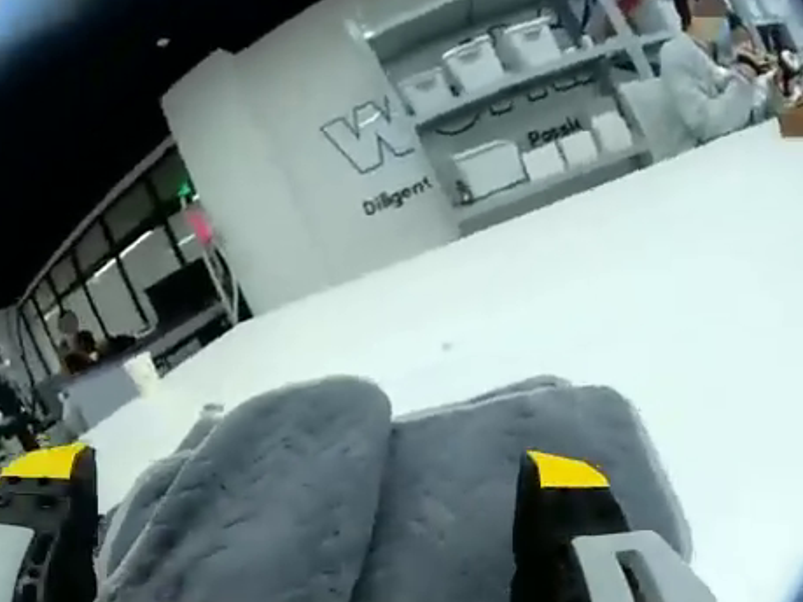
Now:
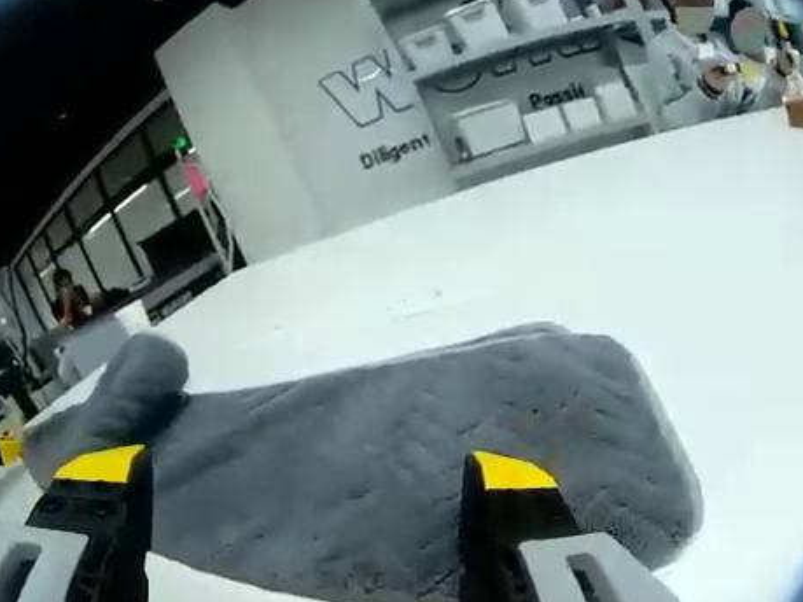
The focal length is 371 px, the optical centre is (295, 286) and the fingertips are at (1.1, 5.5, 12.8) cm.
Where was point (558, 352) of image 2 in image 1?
[566, 407]
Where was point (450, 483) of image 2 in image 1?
[464, 531]
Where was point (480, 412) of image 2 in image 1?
[489, 468]
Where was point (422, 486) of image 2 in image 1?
[435, 538]
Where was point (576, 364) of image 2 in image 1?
[582, 418]
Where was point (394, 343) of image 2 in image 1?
[406, 400]
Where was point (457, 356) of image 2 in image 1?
[468, 412]
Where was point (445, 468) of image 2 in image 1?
[456, 522]
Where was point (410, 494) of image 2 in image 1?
[424, 545]
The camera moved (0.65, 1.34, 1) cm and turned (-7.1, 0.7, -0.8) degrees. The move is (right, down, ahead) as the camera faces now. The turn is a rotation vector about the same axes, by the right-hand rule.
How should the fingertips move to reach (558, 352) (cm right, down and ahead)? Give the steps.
Match in image 1: (566, 407)
Lens distortion: too large to triangulate
Estimated depth ≈ 17.6 cm
Right of the camera ≈ 15.6 cm
Down from the camera ≈ 3.9 cm
From the fingertips = (right, down, depth) - fingertips = (15.6, 3.9, 17.6) - (1.1, 5.5, 12.8) = (14.5, -1.6, 4.8) cm
Between the fingers? no
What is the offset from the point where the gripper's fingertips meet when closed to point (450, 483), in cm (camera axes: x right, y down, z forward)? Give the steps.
Match in image 1: (464, 531)
Lens distortion: too large to triangulate
Estimated depth ≈ 14.3 cm
Right of the camera ≈ 7.2 cm
Down from the camera ≈ 9.1 cm
From the fingertips = (right, down, depth) - fingertips = (7.2, 9.1, 14.3) - (1.1, 5.5, 12.8) = (6.1, 3.6, 1.5) cm
Between the fingers? no
